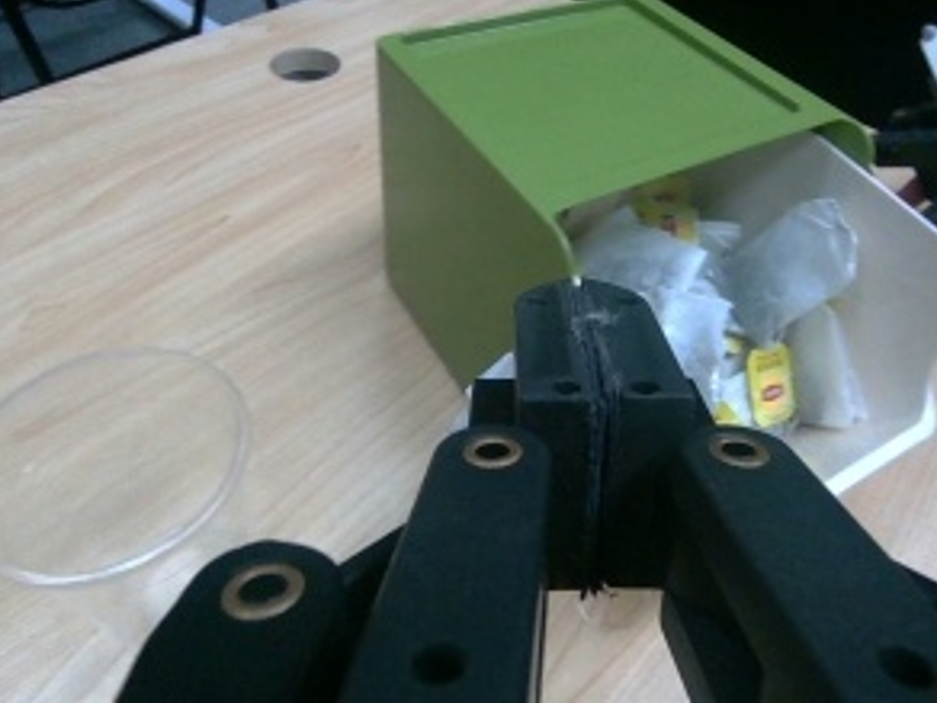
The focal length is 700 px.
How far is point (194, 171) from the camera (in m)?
0.41
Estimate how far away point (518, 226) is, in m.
0.22
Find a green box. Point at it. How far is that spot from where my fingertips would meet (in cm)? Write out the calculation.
Where the fingertips would meet: at (569, 364), depth ≈ 11.4 cm
Green box: at (553, 104), depth ≈ 25.4 cm
Ahead = object depth − fingertip depth = 25.4 − 11.4 = 14.0 cm
Right of the fingertips ≈ 0.6 cm
Down from the fingertips ≈ -8.5 cm
Total distance = √(ahead² + right² + down²) = √(14.0² + 0.6² + (-8.5)²) = 16.4 cm
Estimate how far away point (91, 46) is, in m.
1.61
